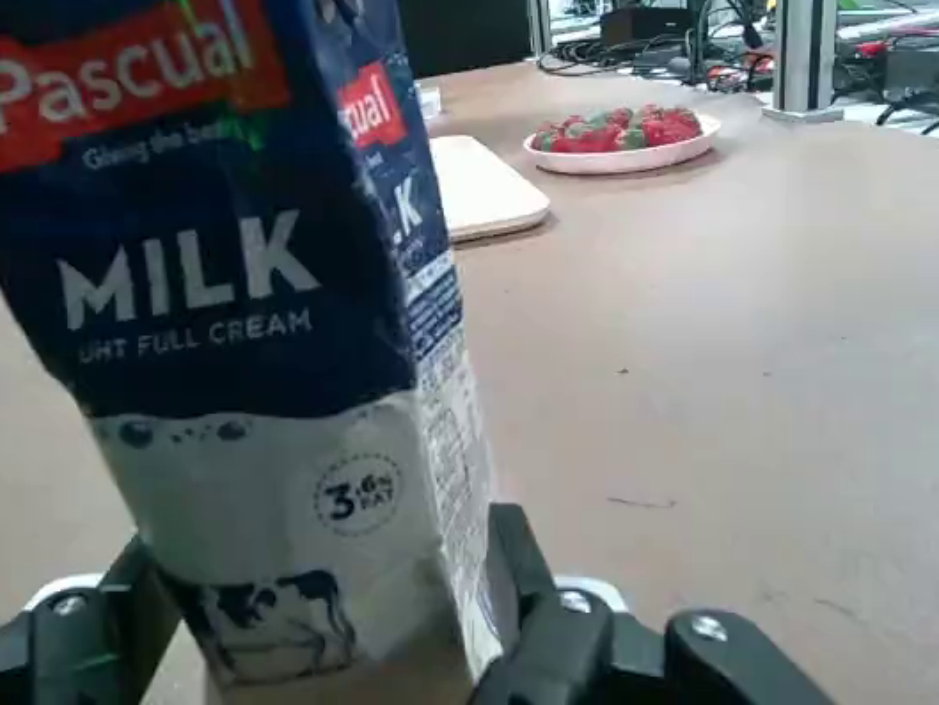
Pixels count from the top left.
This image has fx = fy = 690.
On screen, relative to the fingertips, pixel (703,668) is lower.
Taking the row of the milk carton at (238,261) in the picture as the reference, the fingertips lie below it.
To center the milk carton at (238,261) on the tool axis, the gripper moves 0.01 m to the left and 0.07 m up.
